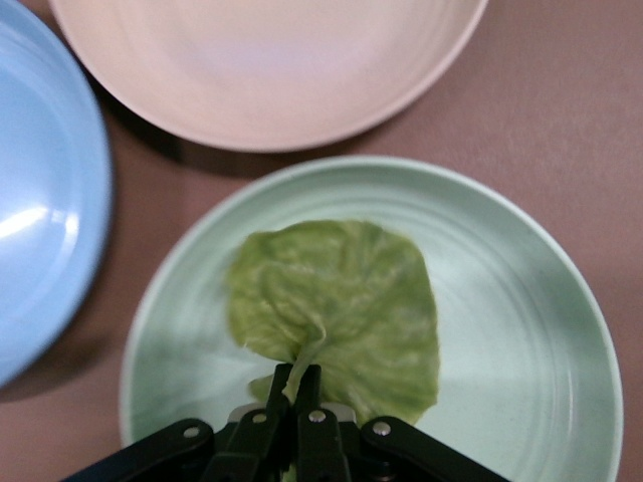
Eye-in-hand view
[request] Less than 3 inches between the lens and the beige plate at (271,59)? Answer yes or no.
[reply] no
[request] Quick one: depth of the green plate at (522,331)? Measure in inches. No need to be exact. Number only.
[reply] 6
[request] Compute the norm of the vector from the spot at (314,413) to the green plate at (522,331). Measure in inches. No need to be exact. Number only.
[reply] 4
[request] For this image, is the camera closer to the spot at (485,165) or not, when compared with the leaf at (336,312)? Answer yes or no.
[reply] no
